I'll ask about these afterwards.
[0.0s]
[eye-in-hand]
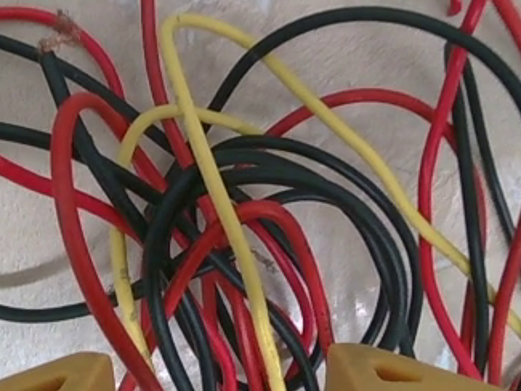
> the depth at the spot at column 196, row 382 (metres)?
0.168
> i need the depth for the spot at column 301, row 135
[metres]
0.169
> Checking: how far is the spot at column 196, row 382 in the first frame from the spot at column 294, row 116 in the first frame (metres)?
0.075
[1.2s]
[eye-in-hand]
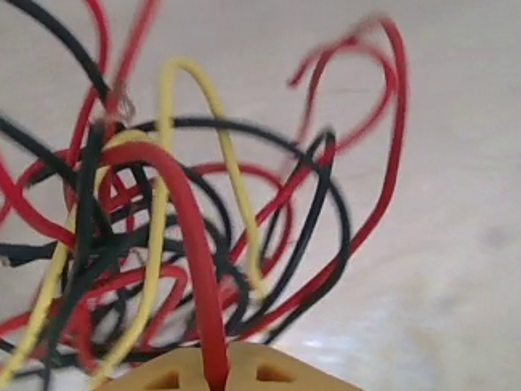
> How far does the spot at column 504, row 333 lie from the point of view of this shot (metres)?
0.384
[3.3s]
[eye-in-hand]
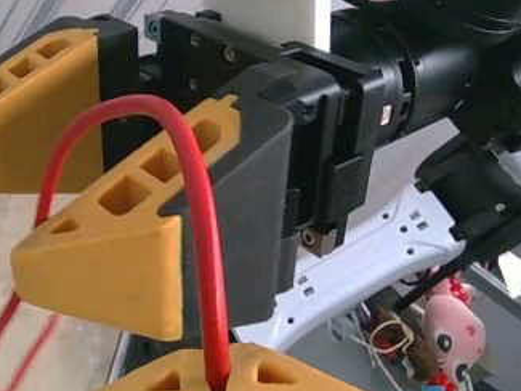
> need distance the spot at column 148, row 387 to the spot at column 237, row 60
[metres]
0.115
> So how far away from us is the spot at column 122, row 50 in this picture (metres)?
0.195
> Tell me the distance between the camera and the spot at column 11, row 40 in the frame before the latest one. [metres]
0.236
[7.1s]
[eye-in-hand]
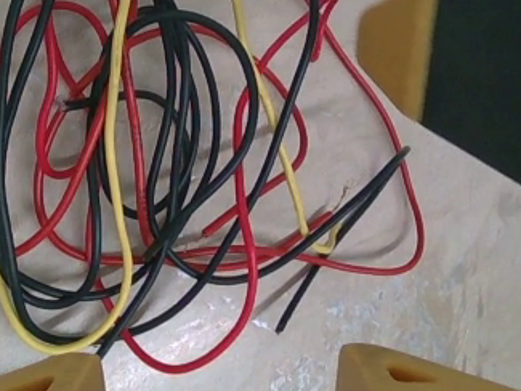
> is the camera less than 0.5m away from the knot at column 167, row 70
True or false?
True
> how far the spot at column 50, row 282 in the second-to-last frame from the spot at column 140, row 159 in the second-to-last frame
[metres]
0.034
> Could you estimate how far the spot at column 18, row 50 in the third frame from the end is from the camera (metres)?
0.237
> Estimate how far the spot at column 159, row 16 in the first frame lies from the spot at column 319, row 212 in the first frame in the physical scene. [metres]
0.069
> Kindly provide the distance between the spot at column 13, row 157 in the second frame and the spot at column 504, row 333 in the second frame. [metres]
0.296
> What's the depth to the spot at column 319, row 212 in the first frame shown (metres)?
0.176
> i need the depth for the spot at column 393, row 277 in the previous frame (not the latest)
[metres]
0.504
